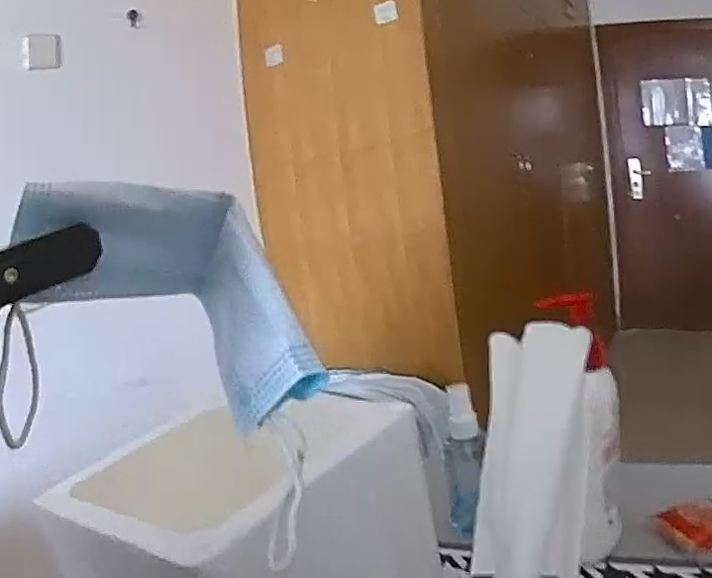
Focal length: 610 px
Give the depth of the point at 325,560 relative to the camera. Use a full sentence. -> Along the camera's viewing axis, the point at 325,560 is 0.27 meters out.
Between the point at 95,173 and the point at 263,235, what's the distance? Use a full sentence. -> As the crow flies, the point at 95,173 to the point at 263,235 is 0.61 meters.
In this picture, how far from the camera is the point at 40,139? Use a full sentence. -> Seen from the camera, the point at 40,139 lies at a depth of 1.21 meters.
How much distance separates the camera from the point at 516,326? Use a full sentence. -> From the lens, the point at 516,326 is about 1.94 meters away.
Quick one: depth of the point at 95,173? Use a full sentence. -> The point at 95,173 appears at a camera distance of 1.34 meters.
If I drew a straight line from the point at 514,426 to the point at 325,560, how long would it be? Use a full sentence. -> Going straight from the point at 514,426 to the point at 325,560 covers 0.18 meters.
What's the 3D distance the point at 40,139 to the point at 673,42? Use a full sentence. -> The actual distance between the point at 40,139 and the point at 673,42 is close to 3.48 meters.
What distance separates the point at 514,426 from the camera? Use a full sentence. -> The camera sees the point at 514,426 at a depth of 0.13 meters.
